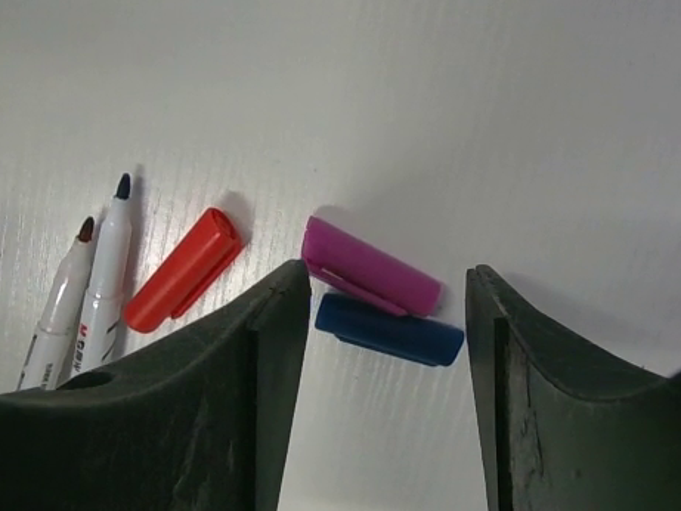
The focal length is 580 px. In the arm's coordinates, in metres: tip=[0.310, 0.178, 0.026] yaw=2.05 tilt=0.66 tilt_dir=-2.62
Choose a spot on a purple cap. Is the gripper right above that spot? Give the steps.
Purple cap: pixel (371, 268)
Spot straight below the gripper: (401, 248)
Offset right in the image ≈ -0.007 m
Offset up in the image ≈ -0.003 m
Image right, in the arm's axes = (cos(yaw), sin(yaw)) = (cos(2.05), sin(2.05)) = (-0.461, 0.887)
Image up, in the arm's axes = (-sin(yaw), cos(yaw)) = (-0.887, -0.461)
Move = offset right * image right + offset up * image up = -0.007 * (-0.461, 0.887) + (-0.003) * (-0.887, -0.461) = (0.006, -0.005) m
Target = tip + move = (0.310, 0.178) + (0.006, -0.005) = (0.316, 0.173) m
Length of the move = sqrt(0.006^2 + (-0.005)^2) = 0.008 m
Lined up (within 0.02 m)? 0.008 < 0.02, so yes
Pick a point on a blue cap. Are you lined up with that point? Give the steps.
Blue cap: pixel (387, 331)
Spot straight below the gripper: (401, 248)
Offset right in the image ≈ -0.003 m
Offset up in the image ≈ -0.022 m
Image right, in the arm's axes = (cos(yaw), sin(yaw)) = (cos(2.05), sin(2.05)) = (-0.461, 0.887)
Image up, in the arm's axes = (-sin(yaw), cos(yaw)) = (-0.887, -0.461)
Move = offset right * image right + offset up * image up = -0.003 * (-0.461, 0.887) + (-0.022) * (-0.887, -0.461) = (0.021, 0.007) m
Target = tip + move = (0.310, 0.178) + (0.021, 0.007) = (0.331, 0.185) m
Length of the move = sqrt(0.021^2 + 0.007^2) = 0.022 m
Lined up (within 0.02 m)? 0.022 >= 0.02, so no
